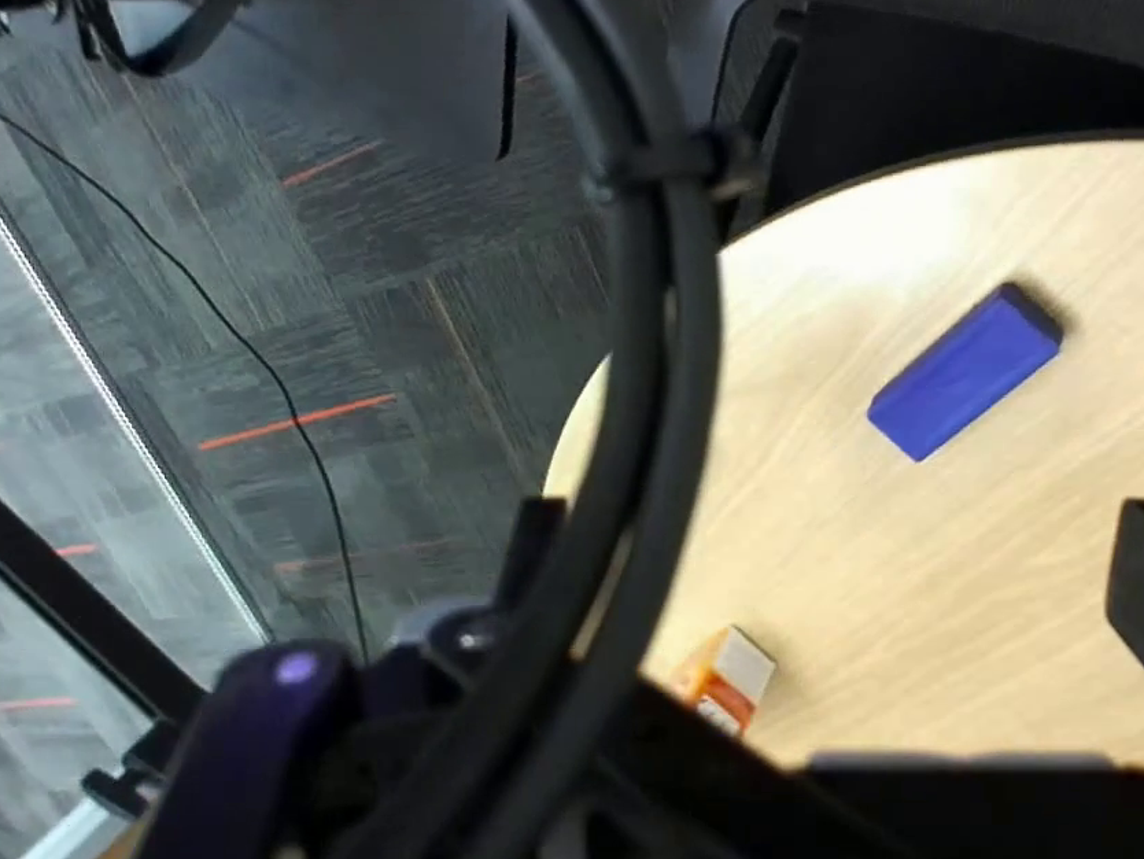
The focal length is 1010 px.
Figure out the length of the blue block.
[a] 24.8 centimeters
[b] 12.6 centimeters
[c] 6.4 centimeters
[b] 12.6 centimeters
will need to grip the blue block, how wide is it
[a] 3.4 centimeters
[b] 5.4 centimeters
[b] 5.4 centimeters
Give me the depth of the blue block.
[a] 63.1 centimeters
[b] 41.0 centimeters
[a] 63.1 centimeters
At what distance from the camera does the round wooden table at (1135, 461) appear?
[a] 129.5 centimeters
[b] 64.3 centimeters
[b] 64.3 centimeters
